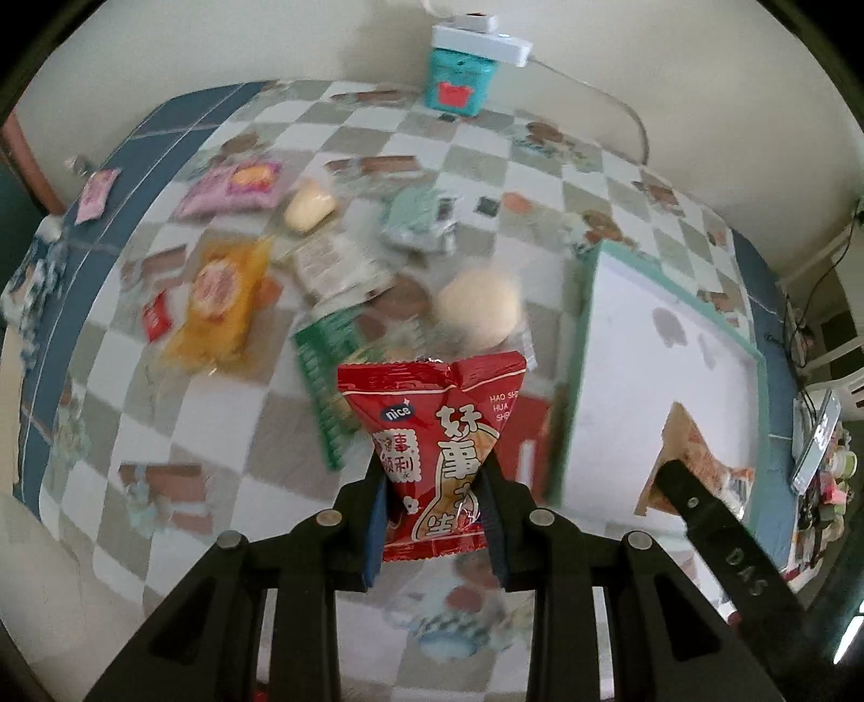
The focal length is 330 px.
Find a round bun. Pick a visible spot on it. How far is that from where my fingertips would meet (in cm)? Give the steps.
Where the fingertips would meet: at (430, 457), depth ≈ 13.1 cm
Round bun: at (480, 308), depth ≈ 20.1 cm
Ahead = object depth − fingertip depth = 20.1 − 13.1 = 7.0 cm
Right of the fingertips ≈ 3.1 cm
Down from the fingertips ≈ -7.4 cm
Total distance = √(ahead² + right² + down²) = √(7.0² + 3.1² + (-7.4)²) = 10.6 cm
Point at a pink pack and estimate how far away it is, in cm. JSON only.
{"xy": [232, 186], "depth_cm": 21.6}
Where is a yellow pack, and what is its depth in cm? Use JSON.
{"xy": [221, 302], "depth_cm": 18.1}
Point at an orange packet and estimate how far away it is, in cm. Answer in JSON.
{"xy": [691, 459], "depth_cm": 12.9}
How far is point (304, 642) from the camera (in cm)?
4.1
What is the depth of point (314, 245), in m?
0.223
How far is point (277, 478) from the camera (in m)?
0.190
